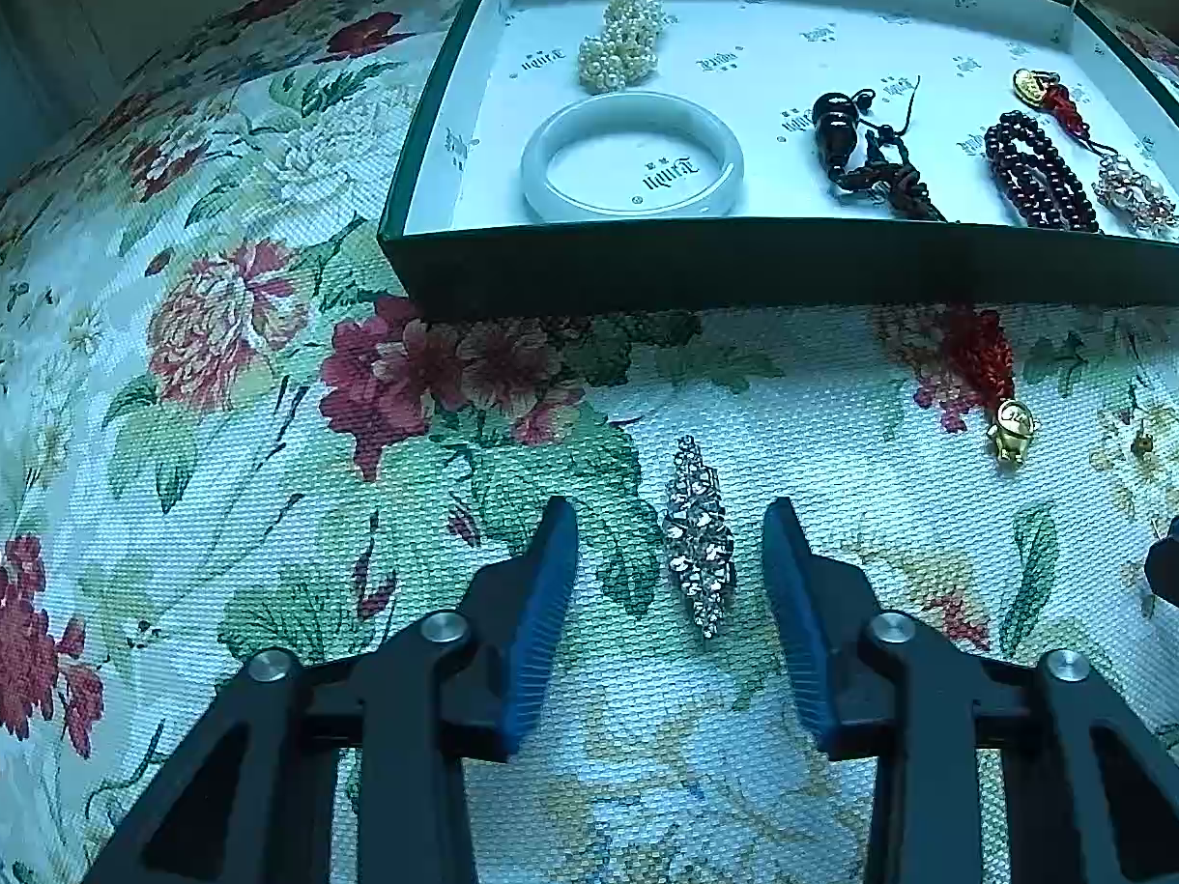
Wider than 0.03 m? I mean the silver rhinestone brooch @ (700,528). No.
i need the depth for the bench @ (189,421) The camera is 0.13 m from the bench @ (189,421).
